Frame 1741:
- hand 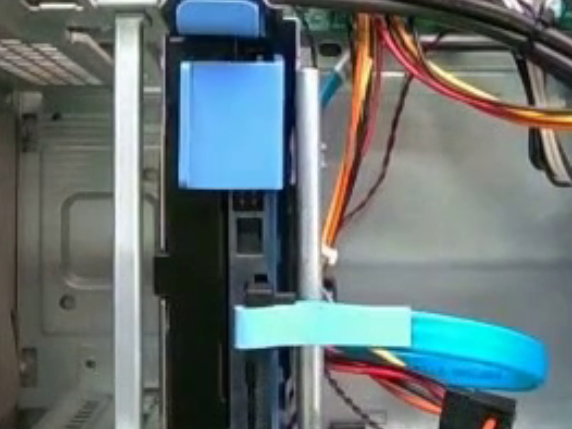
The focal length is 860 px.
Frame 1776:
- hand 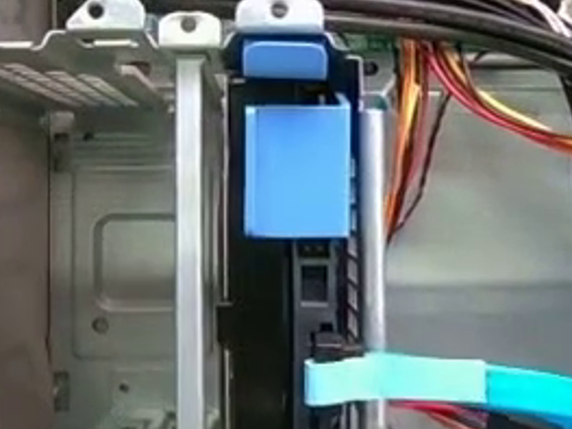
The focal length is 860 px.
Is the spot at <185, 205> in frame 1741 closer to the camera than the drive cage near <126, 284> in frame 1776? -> yes
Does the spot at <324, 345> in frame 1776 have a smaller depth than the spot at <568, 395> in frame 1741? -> yes
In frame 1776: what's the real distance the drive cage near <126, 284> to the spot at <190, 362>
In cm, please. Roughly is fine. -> 15 centimetres
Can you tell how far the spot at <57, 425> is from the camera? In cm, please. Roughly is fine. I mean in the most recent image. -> 32 centimetres
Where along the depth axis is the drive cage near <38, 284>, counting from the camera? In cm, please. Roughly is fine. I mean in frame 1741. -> 33 centimetres
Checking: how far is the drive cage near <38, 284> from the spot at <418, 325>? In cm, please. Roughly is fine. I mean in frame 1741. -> 20 centimetres
